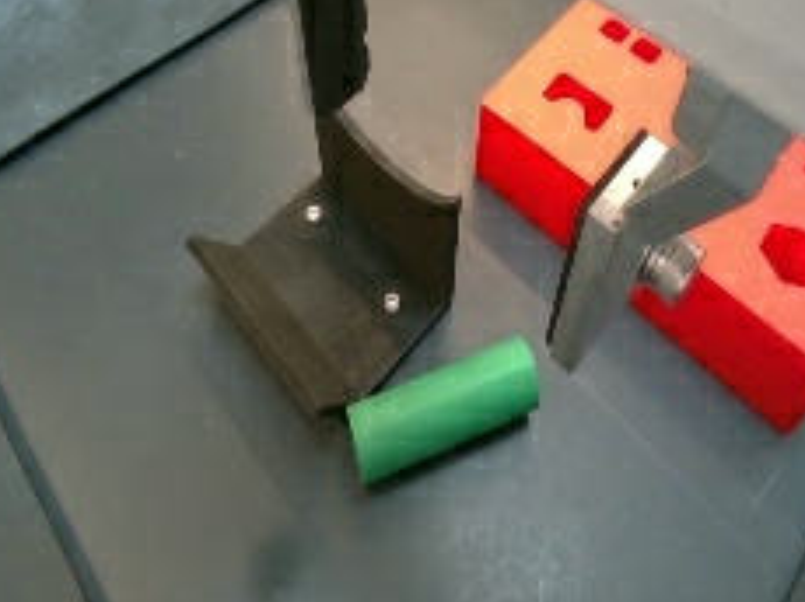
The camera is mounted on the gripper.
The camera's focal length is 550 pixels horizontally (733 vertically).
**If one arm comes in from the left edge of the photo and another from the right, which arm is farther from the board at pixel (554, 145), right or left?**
left

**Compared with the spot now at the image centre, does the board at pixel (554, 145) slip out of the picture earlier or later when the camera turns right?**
later

